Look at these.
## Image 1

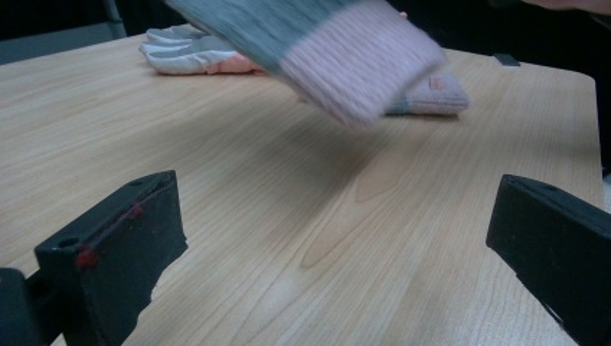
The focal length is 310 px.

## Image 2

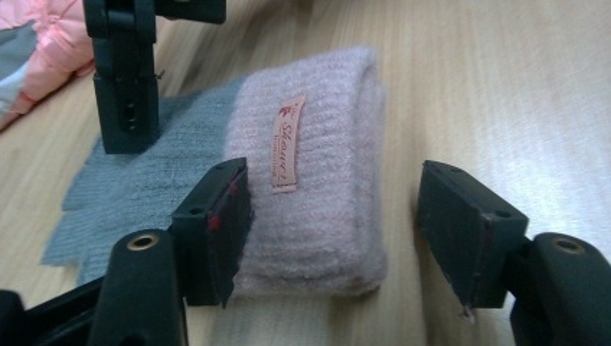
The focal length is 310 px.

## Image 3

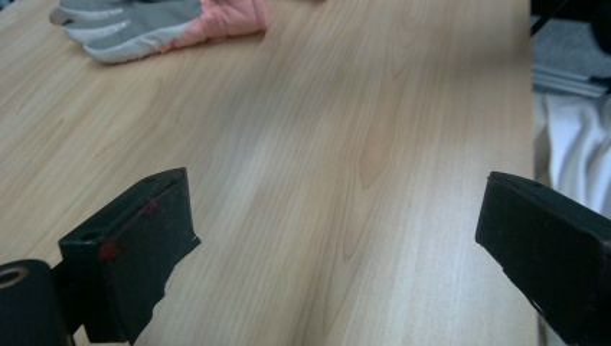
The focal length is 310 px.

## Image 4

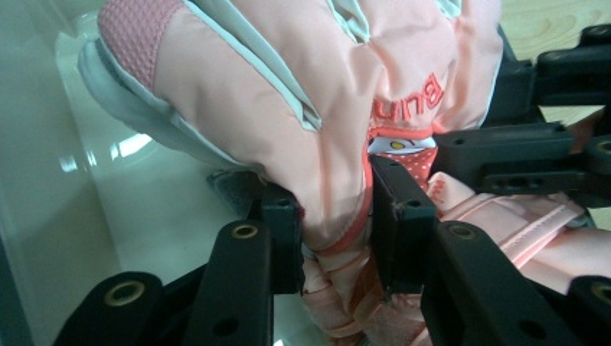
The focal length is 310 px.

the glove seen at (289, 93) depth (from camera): 7.5 cm
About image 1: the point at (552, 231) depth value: 6.8 cm
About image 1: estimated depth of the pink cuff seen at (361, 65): 16.2 cm
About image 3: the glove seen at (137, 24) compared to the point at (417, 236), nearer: The point at (417, 236)
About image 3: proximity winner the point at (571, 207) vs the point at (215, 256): The point at (571, 207)
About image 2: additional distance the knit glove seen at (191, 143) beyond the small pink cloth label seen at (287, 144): 4.2 cm
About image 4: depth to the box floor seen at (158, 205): 15.6 cm
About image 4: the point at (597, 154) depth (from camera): 8.2 cm
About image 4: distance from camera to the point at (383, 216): 7.9 cm
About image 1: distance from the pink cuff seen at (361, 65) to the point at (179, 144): 15.6 cm
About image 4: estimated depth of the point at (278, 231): 7.6 cm
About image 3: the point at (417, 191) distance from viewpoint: 24.5 cm
